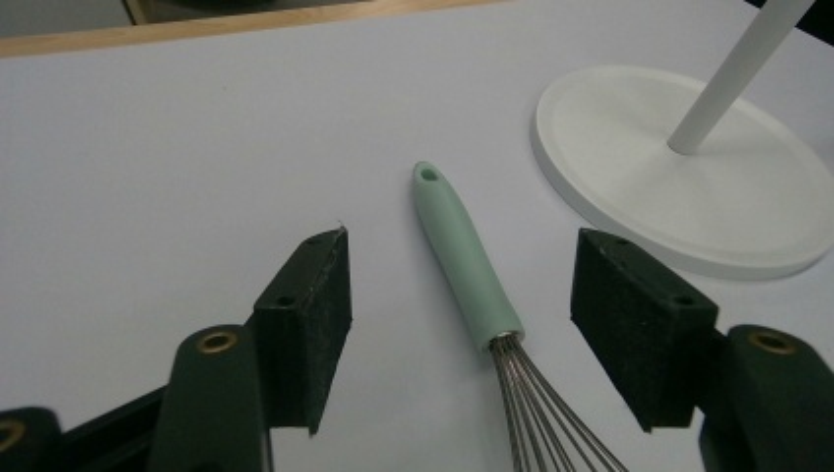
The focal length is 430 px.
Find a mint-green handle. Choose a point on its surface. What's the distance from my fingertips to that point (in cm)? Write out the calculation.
Where the fingertips would meet: at (453, 264), depth: about 11.4 cm
Mint-green handle: at (488, 309), depth: about 18.3 cm
Forward = object depth - fingertip depth = 18.3 - 11.4 = 6.9 cm
Right of the fingertips: about 2.1 cm
Down from the fingertips: about 2.4 cm
Total distance = sqrt(forward^2 + right^2 + down^2) = sqrt(6.9^2 + 2.1^2 + 2.4^2) = 7.6 cm
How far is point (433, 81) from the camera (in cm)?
33.2
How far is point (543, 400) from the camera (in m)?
0.18
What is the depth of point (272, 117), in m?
0.29
